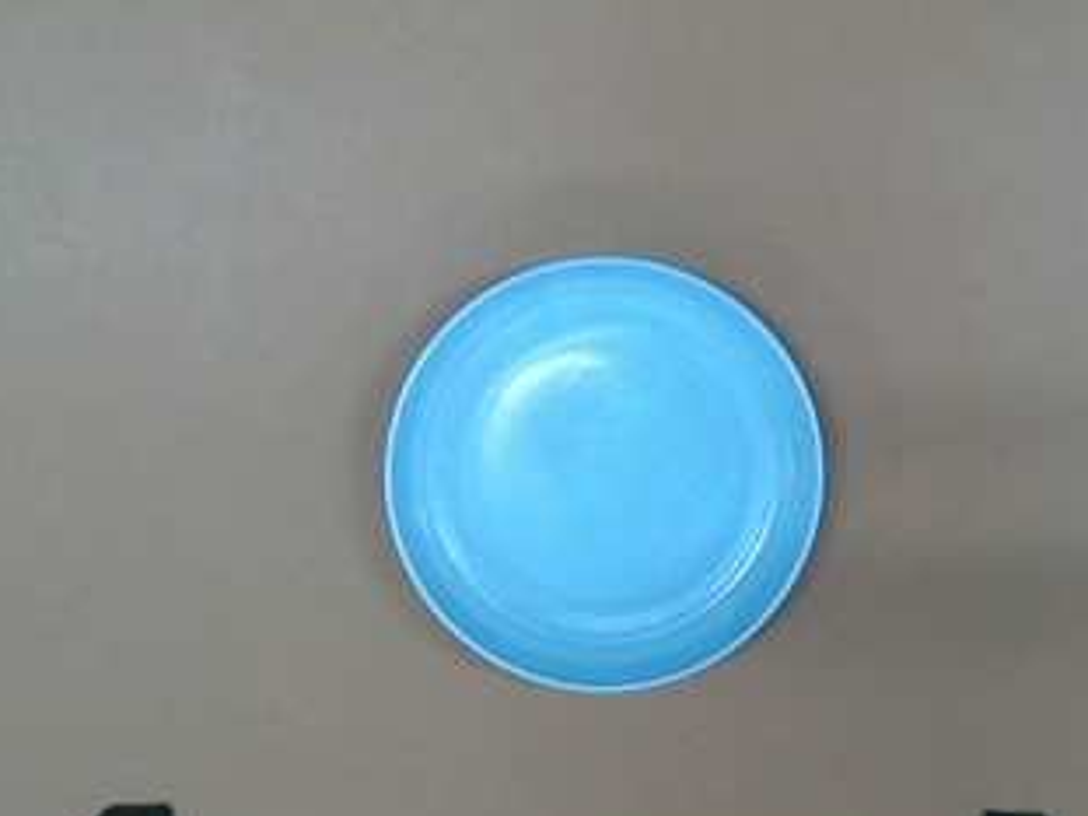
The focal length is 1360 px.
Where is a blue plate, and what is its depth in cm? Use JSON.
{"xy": [603, 471], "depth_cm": 63.9}
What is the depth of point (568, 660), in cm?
63.2
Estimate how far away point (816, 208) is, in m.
0.643
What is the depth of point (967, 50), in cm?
64.2
